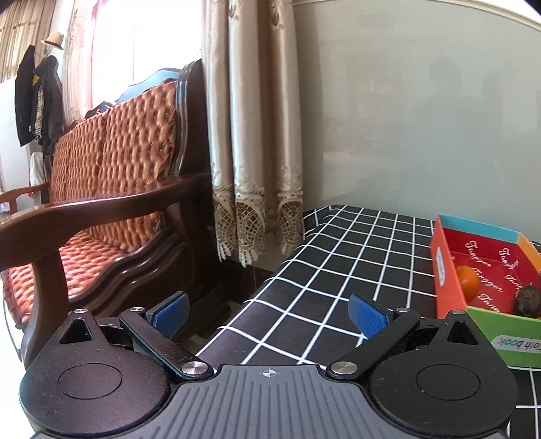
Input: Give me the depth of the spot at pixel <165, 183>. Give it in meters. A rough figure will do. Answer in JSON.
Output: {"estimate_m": 0.54}
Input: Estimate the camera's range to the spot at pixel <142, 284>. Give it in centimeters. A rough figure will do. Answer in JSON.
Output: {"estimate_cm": 52}
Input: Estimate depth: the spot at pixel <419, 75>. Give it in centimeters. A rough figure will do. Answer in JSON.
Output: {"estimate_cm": 42}
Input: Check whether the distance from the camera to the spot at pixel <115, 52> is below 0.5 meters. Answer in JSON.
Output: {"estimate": false}
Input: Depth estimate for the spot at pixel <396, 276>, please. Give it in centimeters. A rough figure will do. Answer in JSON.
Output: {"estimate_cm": 29}
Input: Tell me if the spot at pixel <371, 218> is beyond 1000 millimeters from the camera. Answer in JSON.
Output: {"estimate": false}
